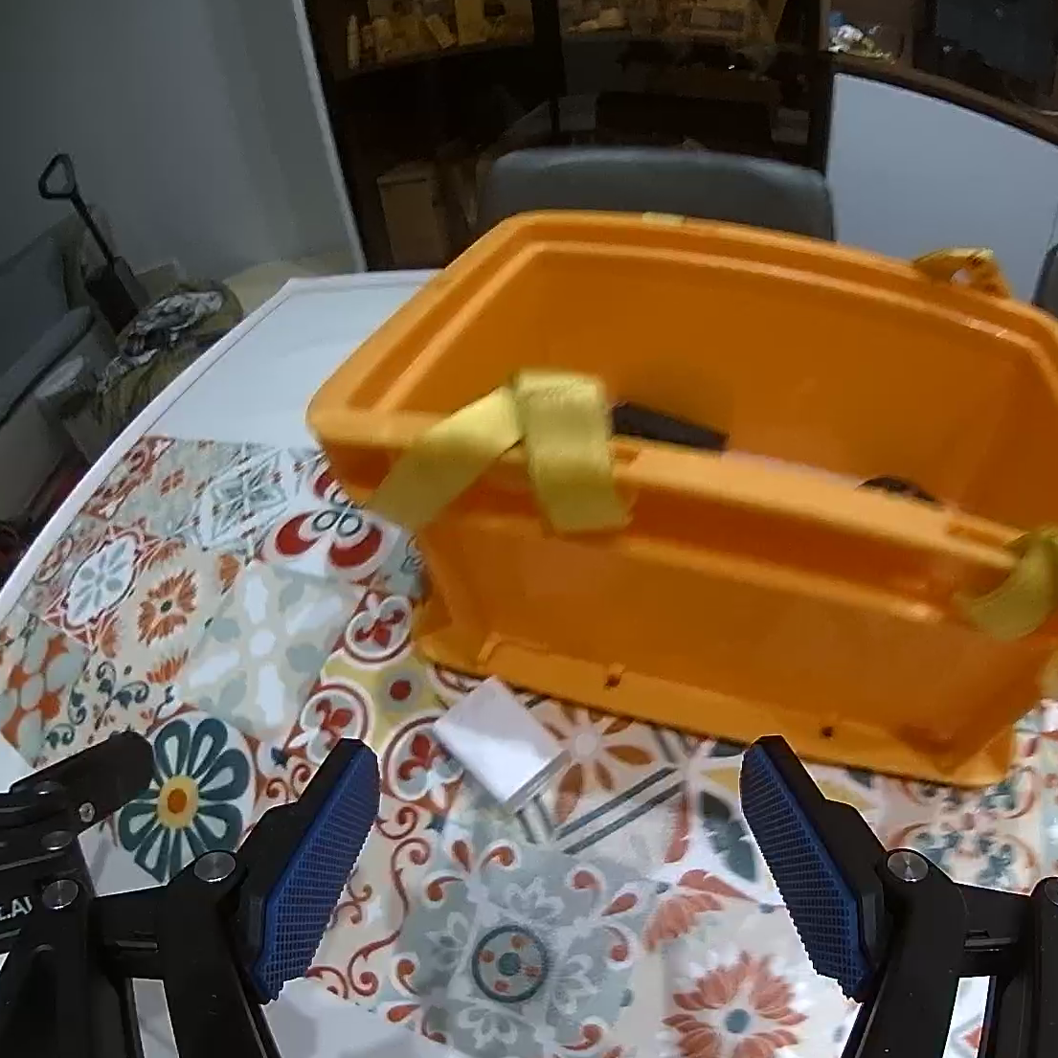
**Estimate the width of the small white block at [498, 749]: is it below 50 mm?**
yes

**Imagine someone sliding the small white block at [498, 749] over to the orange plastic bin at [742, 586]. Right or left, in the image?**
right

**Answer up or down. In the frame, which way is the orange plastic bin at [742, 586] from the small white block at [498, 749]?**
up

